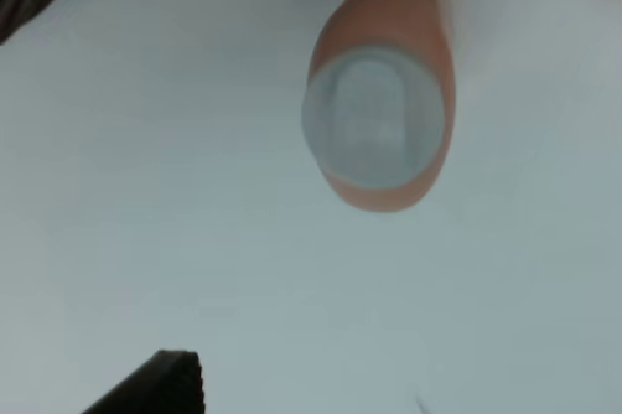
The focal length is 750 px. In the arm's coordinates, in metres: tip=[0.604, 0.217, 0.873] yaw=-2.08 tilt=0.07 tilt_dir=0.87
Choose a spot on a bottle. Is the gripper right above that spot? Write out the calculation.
Bottle: at (378, 162)
Spot straight below the gripper: (438, 118)
Gap right in the picture ≈ -0.014 m
Gap up in the picture ≈ 0.012 m, after correcting for the viewing angle (in raw pixels, the point is below the landing spot)
Picture right, in the arm's axes = (cos(yaw), sin(yaw)) = (cos(-2.08), sin(-2.08)) = (-0.487, -0.873)
Picture up, in the arm's axes = (-sin(yaw), cos(yaw)) = (0.873, -0.487)
Move = gap right × picture right + gap up × picture up = -0.014 × (-0.487, -0.873) + 0.012 × (0.873, -0.487) = (0.017, 0.006) m
Target = tip + move = (0.604, 0.217) + (0.017, 0.006) = (0.621, 0.223) m
Length of the move = √(0.017² + 0.006²) = 0.018 m
Lined up (within 0.02 m)? 0.018 < 0.02, so yes
